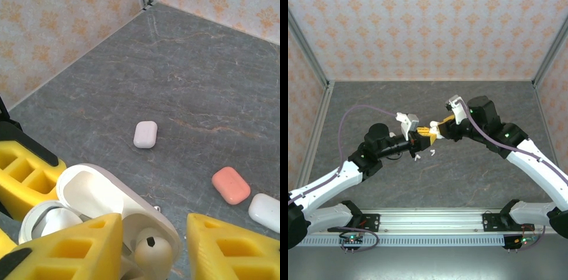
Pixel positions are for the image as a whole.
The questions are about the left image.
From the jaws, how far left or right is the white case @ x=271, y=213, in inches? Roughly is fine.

Just about 7 in right.

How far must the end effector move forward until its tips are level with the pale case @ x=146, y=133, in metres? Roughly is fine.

0.34 m in the pointing direction.

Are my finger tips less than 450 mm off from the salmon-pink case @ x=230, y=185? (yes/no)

Yes

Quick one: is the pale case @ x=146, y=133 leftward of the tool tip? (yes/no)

Yes

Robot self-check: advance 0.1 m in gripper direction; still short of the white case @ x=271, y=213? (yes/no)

Yes

